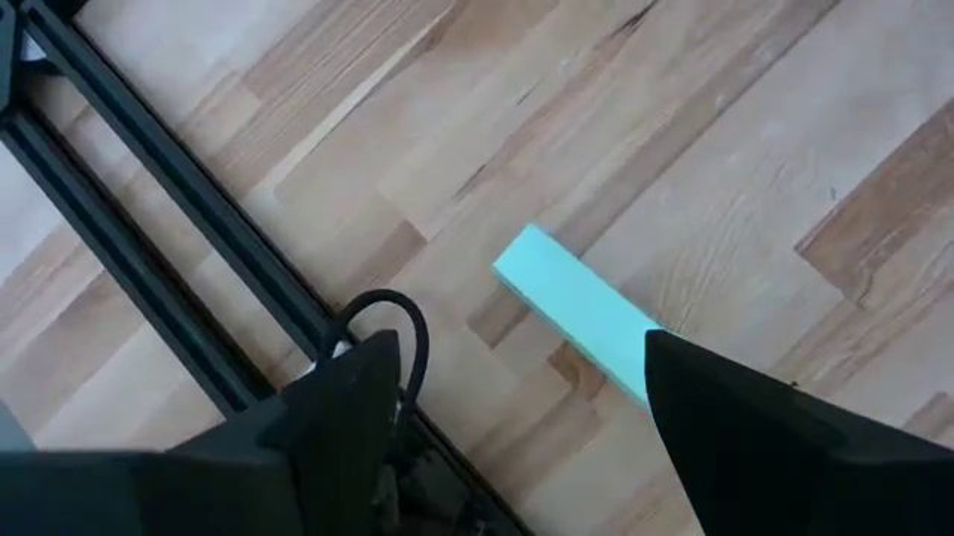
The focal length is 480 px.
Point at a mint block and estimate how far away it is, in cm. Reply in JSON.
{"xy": [574, 308], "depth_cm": 20.3}
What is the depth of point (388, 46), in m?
0.269
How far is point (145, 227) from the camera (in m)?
0.284
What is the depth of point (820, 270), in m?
0.230
